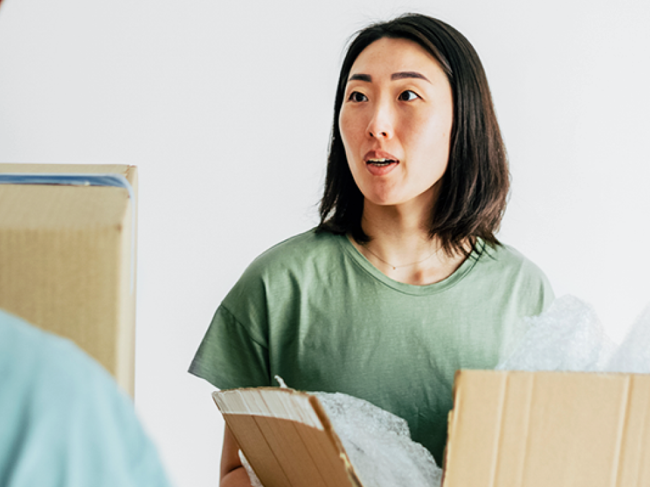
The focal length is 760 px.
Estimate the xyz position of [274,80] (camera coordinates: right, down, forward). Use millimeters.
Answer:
(-107, -348, 1643)

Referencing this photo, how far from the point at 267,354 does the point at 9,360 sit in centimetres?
61

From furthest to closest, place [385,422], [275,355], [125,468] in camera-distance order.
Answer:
1. [275,355]
2. [385,422]
3. [125,468]

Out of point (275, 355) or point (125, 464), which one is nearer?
point (125, 464)

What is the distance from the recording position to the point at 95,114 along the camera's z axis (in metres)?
1.55

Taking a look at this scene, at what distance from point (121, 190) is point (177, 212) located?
1086 mm

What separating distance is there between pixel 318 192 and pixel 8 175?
1.08m

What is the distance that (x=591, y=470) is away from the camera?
492mm

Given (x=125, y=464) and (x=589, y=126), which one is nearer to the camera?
(x=125, y=464)

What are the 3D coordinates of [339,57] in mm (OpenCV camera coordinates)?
(33, -396, 1633)

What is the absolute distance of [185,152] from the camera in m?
1.60

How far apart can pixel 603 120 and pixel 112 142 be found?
1.11 meters

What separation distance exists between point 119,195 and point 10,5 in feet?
3.89

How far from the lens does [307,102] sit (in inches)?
65.1

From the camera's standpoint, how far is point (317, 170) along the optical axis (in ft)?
5.45

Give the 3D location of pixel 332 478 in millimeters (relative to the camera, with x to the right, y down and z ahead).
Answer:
(5, 158, 504)

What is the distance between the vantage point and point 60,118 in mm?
1517

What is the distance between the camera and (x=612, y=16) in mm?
1771

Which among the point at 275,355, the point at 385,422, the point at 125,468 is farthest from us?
the point at 275,355

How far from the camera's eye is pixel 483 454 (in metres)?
0.46

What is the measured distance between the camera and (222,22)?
64.2 inches

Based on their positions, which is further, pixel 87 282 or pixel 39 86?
pixel 39 86

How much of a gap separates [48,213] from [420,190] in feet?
1.75
